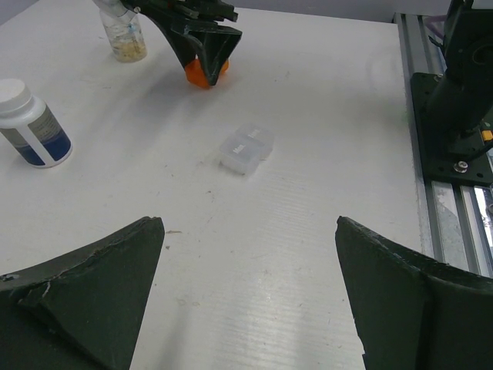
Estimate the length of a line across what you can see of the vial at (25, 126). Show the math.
True span ≈ 5.1 cm
Edges: (9, 141), (47, 106)
Span in the image = √((47 − 9)² + (141 − 106)²) = 52 px
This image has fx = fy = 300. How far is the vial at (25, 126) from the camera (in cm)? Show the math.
Distance from the camera = focal length × true span ÷ span in the image = 300 × 5.1 ÷ 52 = 29.4 cm
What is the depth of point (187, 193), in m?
0.318
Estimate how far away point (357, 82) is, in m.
0.431
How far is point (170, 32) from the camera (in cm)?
36.6
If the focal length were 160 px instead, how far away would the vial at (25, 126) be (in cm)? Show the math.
Distance from the camera = focal length × true span ÷ span in the image = 160 × 5.1 ÷ 52 = 15.7 cm
